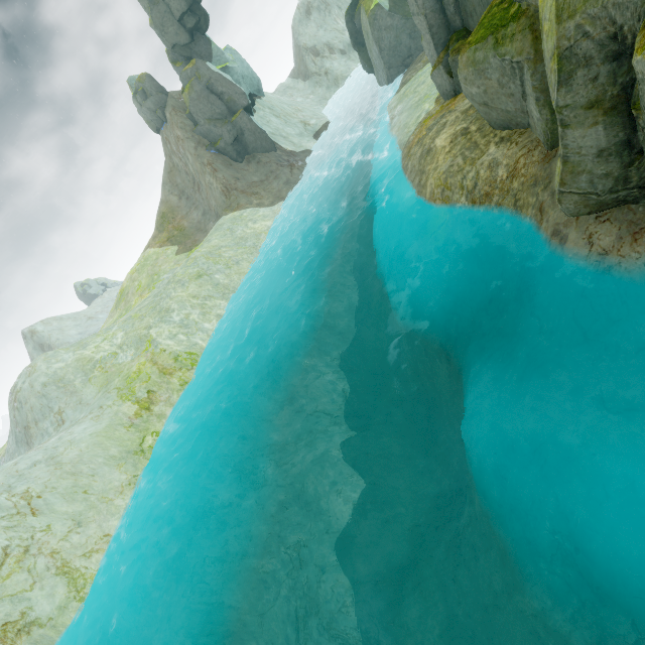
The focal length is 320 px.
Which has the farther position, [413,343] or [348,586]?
[413,343]

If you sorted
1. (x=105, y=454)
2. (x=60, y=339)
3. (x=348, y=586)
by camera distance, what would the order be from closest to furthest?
1. (x=348, y=586)
2. (x=105, y=454)
3. (x=60, y=339)

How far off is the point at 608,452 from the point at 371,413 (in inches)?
566

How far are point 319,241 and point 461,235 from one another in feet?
58.7

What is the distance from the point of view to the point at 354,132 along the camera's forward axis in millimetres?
39812

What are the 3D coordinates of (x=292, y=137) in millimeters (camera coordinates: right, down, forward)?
(-3690, -22955, 40031)

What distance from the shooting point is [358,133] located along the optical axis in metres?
39.1

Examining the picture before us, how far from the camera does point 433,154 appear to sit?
12922 mm

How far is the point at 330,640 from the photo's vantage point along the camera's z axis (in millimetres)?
11992

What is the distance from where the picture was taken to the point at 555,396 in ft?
23.7

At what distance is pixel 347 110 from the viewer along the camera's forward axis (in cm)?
5269

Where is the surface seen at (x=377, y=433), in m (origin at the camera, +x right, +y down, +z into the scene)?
(3.07, 6.23, 18.03)

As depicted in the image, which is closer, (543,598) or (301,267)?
(543,598)

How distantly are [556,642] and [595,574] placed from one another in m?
2.14

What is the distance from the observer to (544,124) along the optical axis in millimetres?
7809

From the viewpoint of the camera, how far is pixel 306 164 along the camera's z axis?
35344 mm

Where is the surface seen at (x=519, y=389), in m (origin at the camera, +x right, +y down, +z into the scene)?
(5.03, 1.71, 8.23)

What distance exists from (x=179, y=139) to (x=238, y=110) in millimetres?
7907

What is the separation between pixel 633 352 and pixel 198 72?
42.7 metres

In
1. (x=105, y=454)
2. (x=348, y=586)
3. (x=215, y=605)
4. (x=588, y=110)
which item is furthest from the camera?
(x=105, y=454)

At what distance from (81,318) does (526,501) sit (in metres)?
77.8

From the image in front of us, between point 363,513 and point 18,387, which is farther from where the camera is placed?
point 18,387

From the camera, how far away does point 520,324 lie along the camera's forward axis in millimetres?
9086
